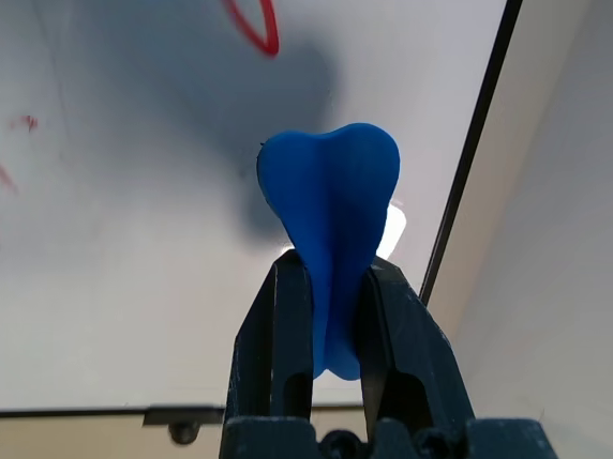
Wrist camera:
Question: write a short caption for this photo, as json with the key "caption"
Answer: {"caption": "a dark gripper holding a blue object in front of a whiteboard with red marks"}

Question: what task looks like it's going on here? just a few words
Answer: wiping a whiteboard

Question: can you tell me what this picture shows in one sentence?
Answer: a dark gripper is holding a blue, curvy-ended object up to a whiteboard that has a few red marker marks on it.

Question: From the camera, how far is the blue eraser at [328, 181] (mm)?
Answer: approx. 103 mm

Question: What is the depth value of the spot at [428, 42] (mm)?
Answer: approx. 145 mm

